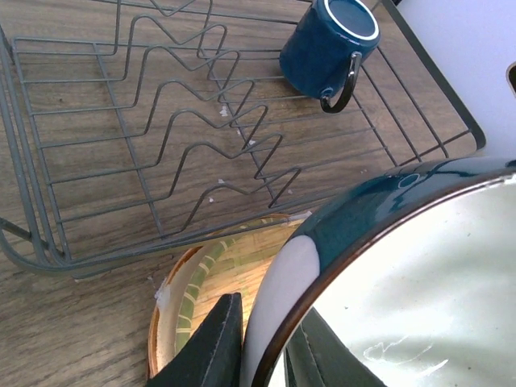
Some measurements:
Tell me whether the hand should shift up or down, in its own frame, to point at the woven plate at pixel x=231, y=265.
Move the gripper down.
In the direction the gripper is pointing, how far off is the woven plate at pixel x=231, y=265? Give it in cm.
11.3 centimeters.
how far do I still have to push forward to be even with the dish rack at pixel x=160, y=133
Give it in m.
Around 0.218 meters to go.
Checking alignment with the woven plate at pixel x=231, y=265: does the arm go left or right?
Left for the woven plate at pixel x=231, y=265.
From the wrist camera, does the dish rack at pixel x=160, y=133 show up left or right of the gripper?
The answer is left.
